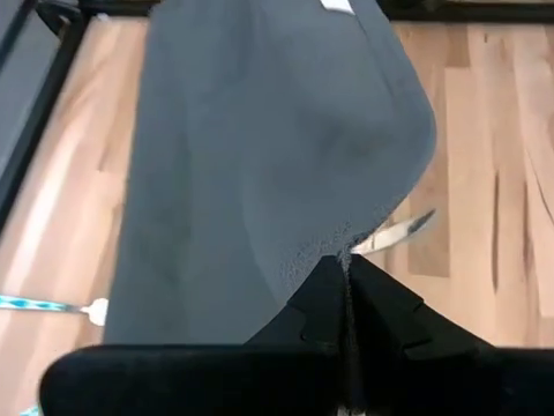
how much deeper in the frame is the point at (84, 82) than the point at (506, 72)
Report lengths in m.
0.09 metres
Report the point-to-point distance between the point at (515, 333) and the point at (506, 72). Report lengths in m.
0.33 metres
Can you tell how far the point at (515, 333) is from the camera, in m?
0.36 metres
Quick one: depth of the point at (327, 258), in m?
0.10 metres
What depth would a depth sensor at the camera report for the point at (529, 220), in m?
0.40 metres
